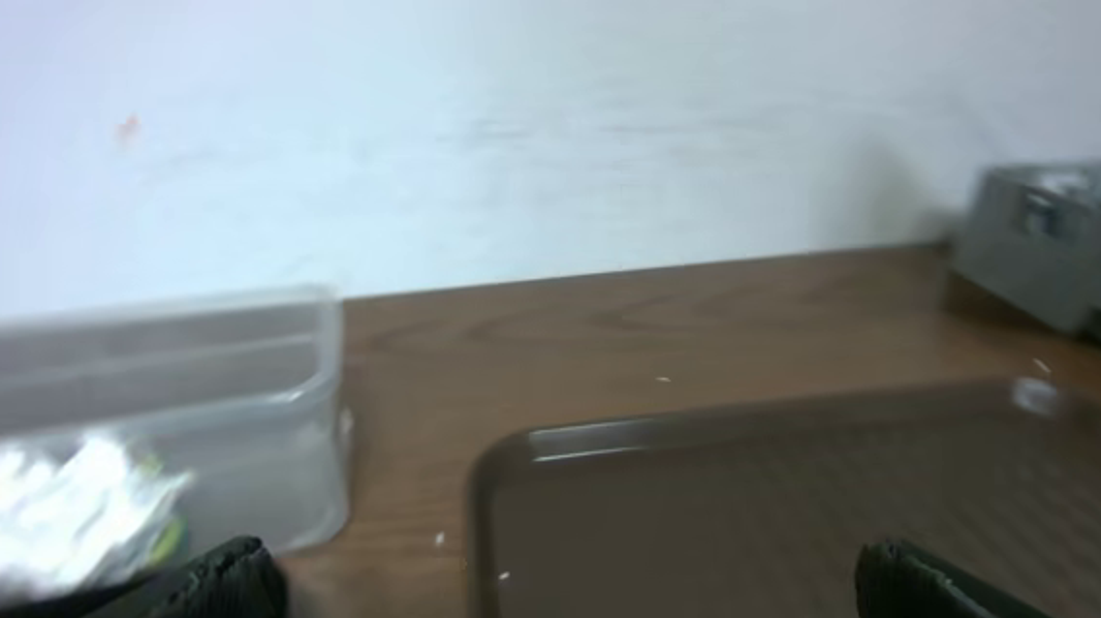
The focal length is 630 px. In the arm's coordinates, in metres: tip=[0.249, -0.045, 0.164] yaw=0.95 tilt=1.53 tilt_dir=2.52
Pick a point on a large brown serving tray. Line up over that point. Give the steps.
Large brown serving tray: pixel (673, 525)
Spot straight below the gripper: below the image
Gap right in the image ~ 0.058 m
Gap up in the image ~ 0.185 m
Image right, in the arm's axes = (cos(yaw), sin(yaw)) = (cos(0.95), sin(0.95)) = (0.582, 0.813)
Image up, in the arm's axes = (-sin(yaw), cos(yaw)) = (-0.813, 0.582)
Move = gap right * image right + gap up * image up = 0.058 * (0.582, 0.813) + 0.185 * (-0.813, 0.582) = (-0.117, 0.155) m
Goal = tip + move = (0.249, -0.045) + (-0.117, 0.155) = (0.132, 0.110) m
Distance to move = sqrt((-0.117)**2 + 0.155**2) = 0.194 m
Lined up to begin with (within 0.02 m)? 0.194 >= 0.02, so no
